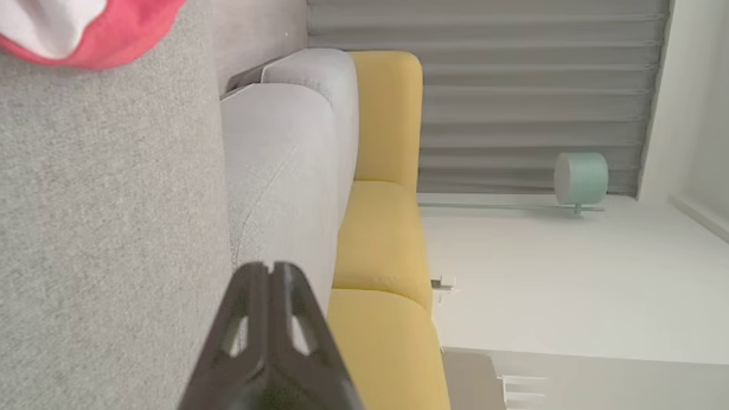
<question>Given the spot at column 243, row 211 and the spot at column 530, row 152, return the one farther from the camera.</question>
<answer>the spot at column 530, row 152</answer>
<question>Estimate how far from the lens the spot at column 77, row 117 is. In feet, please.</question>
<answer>0.6 ft</answer>
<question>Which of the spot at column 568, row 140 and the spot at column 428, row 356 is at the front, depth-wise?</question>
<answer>the spot at column 428, row 356</answer>
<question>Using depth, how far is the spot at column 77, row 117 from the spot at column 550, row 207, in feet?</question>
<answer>12.1 ft</answer>
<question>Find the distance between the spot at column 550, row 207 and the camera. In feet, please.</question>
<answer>12.0 ft</answer>
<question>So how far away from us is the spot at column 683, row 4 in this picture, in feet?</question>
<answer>11.5 ft</answer>
